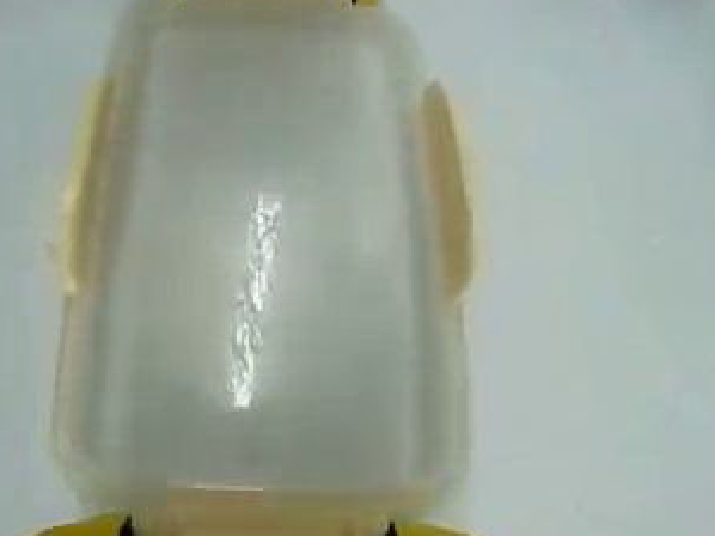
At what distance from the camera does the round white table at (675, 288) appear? 0.179m from the camera.
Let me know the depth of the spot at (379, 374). I'd say 0.139m.
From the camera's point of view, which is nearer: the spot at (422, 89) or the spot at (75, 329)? Should be the spot at (75, 329).
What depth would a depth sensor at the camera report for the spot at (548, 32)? The spot at (548, 32) sits about 0.216m away.
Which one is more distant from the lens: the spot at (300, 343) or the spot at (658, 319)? The more distant is the spot at (658, 319).
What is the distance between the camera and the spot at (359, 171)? Approximately 0.160m.
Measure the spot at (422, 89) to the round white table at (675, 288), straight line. Around 0.130m, point to point.
